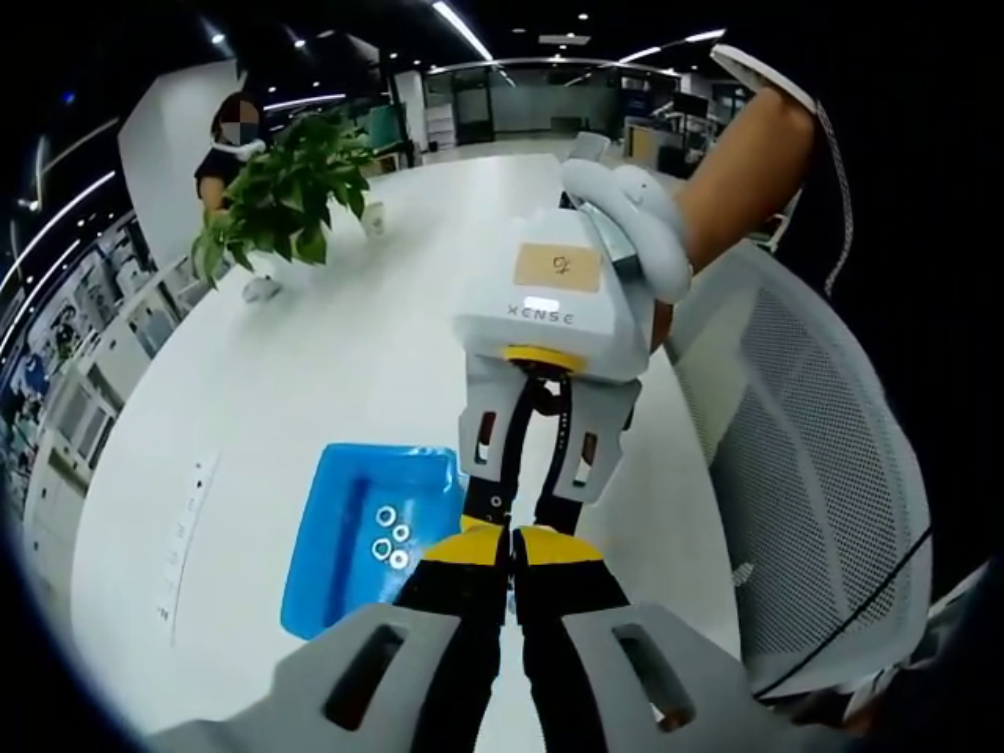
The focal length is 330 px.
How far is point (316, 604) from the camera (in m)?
0.182
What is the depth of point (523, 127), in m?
4.912
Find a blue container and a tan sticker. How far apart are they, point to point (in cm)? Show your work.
Blue container: pixel (364, 482), depth ≈ 27.7 cm
Tan sticker: pixel (545, 265), depth ≈ 9.1 cm
Difference across the image ≈ 19.3 cm
Depth difference = 27.7 − 9.1 = 18.6 cm
Straight-line distance = √(difference across the image² + depth difference²) = √(19.3² + 18.6²) = 26.8 cm
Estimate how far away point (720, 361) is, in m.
0.324
